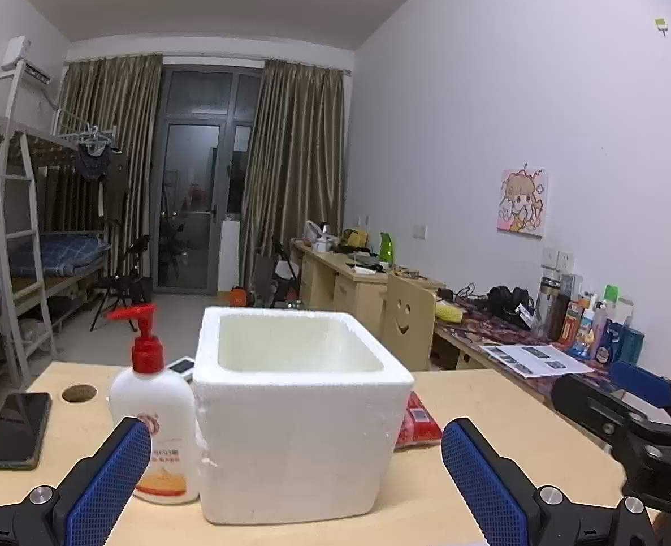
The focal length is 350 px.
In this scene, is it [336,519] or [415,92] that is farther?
[415,92]

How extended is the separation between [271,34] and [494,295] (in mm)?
3652

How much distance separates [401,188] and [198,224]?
2.260 metres

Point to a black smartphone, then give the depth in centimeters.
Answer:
(16,429), 25.7 centimeters

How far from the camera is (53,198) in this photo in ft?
9.220

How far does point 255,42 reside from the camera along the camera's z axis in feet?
10.754

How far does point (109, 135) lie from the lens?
2751 mm

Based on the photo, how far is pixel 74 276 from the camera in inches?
88.19

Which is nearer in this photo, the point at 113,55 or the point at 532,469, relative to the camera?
the point at 532,469

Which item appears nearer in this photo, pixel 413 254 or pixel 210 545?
pixel 210 545

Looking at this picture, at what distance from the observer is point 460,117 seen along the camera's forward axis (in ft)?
6.133

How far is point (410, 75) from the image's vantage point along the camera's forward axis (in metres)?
2.424

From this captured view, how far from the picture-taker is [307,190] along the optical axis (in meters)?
3.722

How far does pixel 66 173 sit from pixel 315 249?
2.857 metres

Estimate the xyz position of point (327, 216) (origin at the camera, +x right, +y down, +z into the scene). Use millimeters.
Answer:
(-85, -620, 3788)

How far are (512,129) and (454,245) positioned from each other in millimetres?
752

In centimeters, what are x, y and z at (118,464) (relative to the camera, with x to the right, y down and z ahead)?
(-5.9, 5.1, 7.1)

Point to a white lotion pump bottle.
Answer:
(155, 434)

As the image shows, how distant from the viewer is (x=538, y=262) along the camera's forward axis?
1323 millimetres
